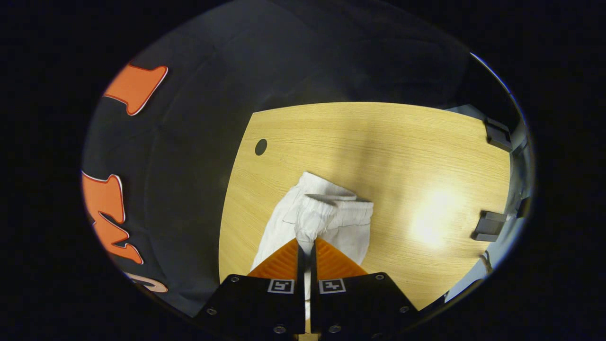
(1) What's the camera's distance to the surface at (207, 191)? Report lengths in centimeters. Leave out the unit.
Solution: 39
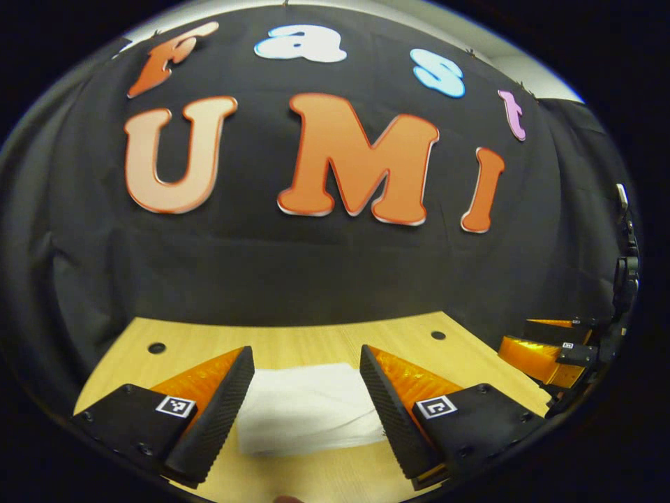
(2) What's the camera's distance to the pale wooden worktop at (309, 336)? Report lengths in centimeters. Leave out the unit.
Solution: 64
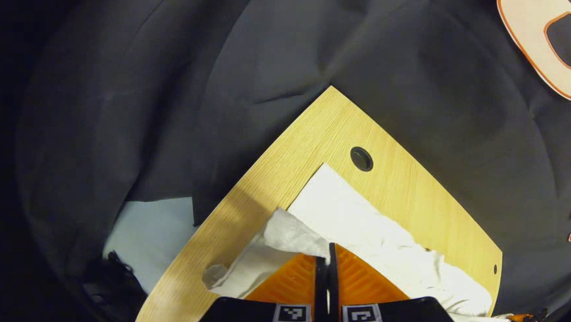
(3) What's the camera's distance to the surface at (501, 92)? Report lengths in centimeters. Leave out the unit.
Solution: 21
